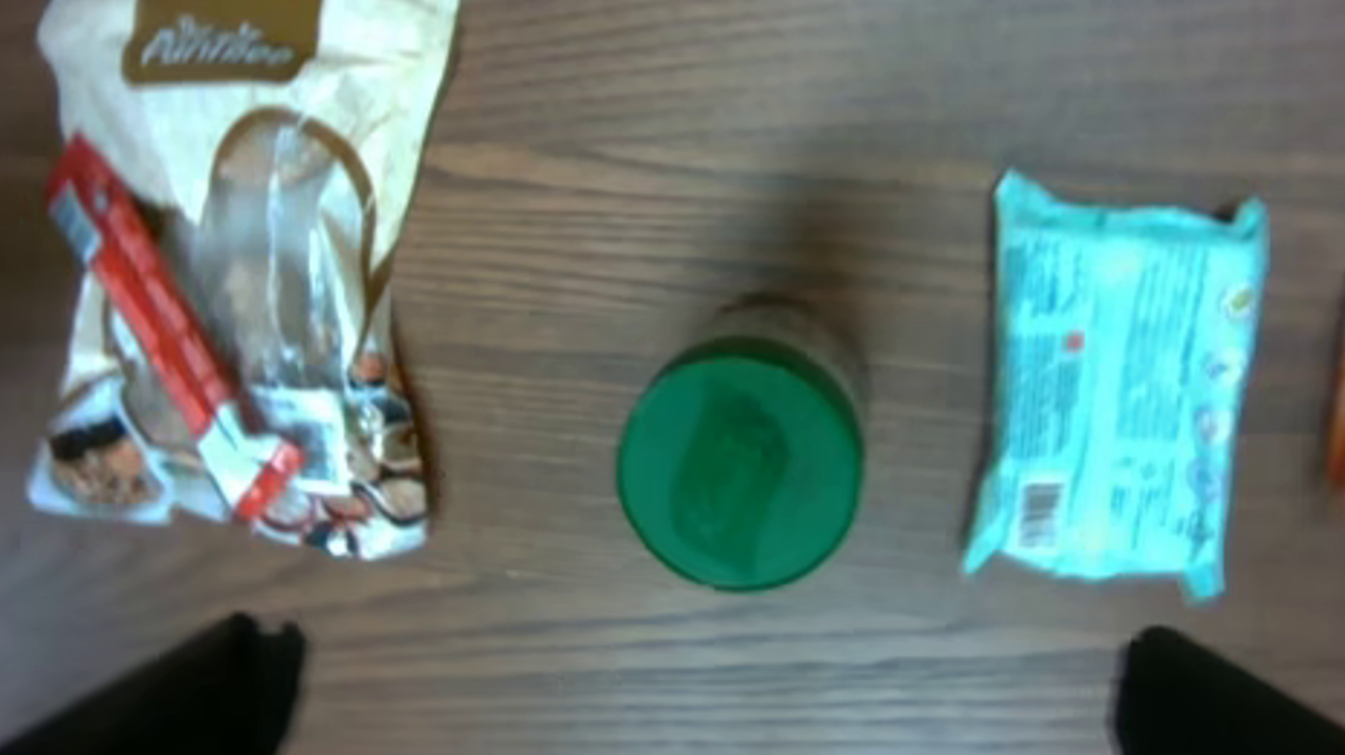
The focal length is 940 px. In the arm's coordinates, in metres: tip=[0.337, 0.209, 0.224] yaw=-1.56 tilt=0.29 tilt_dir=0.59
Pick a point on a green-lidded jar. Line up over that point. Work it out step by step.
Green-lidded jar: at (744, 429)
Where the gripper would land: (809, 333)
Gap right in the picture ≈ -0.014 m
Gap up in the picture ≈ -0.020 m
Picture right, in the arm's axes = (cos(yaw), sin(yaw)) = (cos(-1.56), sin(-1.56)) = (0.011, -1.000)
Picture up, in the arm's axes = (-sin(yaw), cos(yaw)) = (1.000, 0.011)
Move = gap right × picture right + gap up × picture up = -0.014 × (0.011, -1.000) + (-0.020) × (1.000, 0.011) = (-0.020, 0.014) m
Goal = tip + move = (0.337, 0.209) + (-0.020, 0.014) = (0.317, 0.223) m
Distance to move = √((-0.020)² + 0.014²) = 0.024 m
Lined up already (within 0.02 m)? 0.024 ≥ 0.02, so no
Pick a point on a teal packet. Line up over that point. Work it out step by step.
Teal packet: at (1129, 284)
Where the gripper would land: (809, 333)
Gap right in the picture ≈ 0.092 m
Gap up in the picture ≈ 0.014 m
Picture right, in the arm's axes = (cos(yaw), sin(yaw)) = (cos(-1.56), sin(-1.56)) = (0.011, -1.000)
Picture up, in the arm's axes = (-sin(yaw), cos(yaw)) = (1.000, 0.011)
Move = gap right × picture right + gap up × picture up = 0.092 × (0.011, -1.000) + 0.014 × (1.000, 0.011) = (0.015, -0.092) m
Goal = tip + move = (0.337, 0.209) + (0.015, -0.092) = (0.352, 0.117) m
Distance to move = √(0.015² + (-0.092)²) = 0.093 m
Lined up already (within 0.02 m)? 0.093 ≥ 0.02, so no
